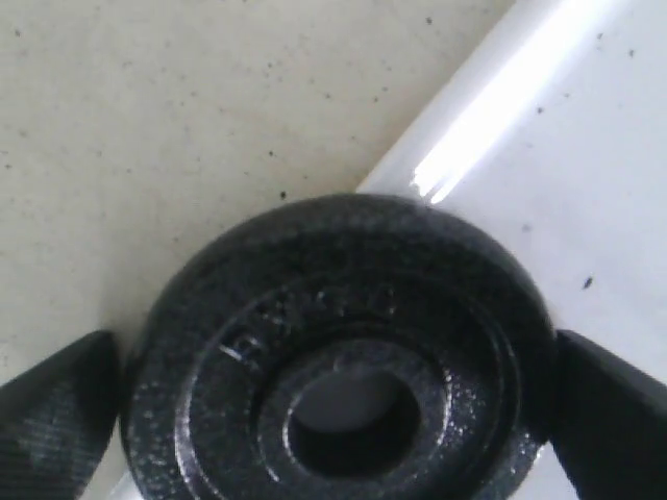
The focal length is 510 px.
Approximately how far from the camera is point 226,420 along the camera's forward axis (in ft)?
0.34

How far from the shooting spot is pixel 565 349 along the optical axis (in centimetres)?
10.5

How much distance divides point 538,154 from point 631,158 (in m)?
0.02

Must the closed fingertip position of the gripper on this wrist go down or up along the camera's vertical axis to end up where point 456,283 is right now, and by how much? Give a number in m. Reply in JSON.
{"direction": "up", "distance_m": 0.021}

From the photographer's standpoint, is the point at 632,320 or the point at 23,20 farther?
the point at 632,320

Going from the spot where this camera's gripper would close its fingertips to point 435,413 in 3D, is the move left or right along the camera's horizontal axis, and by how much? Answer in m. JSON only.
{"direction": "right", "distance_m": 0.023}

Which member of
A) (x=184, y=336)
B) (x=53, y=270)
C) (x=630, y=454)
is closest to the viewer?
(x=630, y=454)

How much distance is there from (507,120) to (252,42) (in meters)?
0.06

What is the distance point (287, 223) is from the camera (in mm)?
94

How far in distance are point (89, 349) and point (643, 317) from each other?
0.411 ft

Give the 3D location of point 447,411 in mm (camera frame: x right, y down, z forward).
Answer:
(25, 40, 111)

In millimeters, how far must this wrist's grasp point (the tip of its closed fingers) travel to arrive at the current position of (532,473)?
59

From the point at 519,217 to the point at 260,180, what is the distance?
0.06 metres

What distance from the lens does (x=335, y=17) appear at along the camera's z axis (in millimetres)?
107

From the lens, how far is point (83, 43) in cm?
10.6

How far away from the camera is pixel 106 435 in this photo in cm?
10.3

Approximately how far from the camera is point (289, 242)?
94 mm

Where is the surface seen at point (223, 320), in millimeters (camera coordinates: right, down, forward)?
(-20, 17, 97)

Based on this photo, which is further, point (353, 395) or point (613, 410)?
point (353, 395)

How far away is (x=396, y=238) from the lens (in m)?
0.10

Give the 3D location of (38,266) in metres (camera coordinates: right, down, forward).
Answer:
(-0.067, 0.009, 0.118)

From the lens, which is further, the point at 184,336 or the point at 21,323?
the point at 21,323

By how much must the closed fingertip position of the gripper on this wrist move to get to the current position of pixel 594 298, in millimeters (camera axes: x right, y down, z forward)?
(63, -15, 3)

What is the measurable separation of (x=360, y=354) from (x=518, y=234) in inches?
1.84

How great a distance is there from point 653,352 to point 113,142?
0.14m

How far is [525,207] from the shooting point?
4.60 inches

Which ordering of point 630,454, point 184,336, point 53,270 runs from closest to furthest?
point 630,454 → point 184,336 → point 53,270
